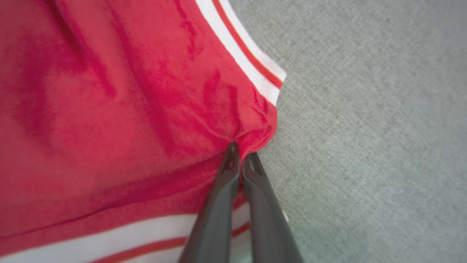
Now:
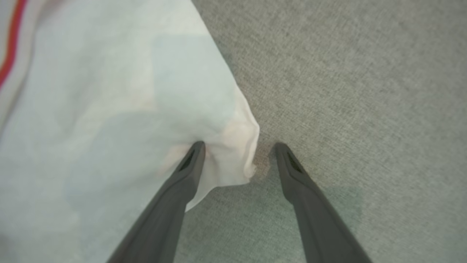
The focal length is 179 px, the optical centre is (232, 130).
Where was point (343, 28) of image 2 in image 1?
out of view
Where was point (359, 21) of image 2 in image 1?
out of view
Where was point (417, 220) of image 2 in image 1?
out of view
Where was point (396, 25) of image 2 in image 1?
out of view
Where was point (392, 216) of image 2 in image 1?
out of view
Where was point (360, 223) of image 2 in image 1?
out of view
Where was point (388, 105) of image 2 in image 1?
out of view
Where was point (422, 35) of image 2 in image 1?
out of view
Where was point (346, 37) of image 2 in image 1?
out of view
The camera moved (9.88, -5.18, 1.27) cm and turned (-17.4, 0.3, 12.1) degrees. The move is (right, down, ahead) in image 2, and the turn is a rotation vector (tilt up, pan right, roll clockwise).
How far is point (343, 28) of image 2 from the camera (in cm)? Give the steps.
Same point in image 1: out of view, so can't triangulate
Estimated depth ≈ 7.5 cm
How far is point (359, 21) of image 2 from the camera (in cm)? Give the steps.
Same point in image 1: out of view, so can't triangulate
Estimated depth ≈ 7.5 cm
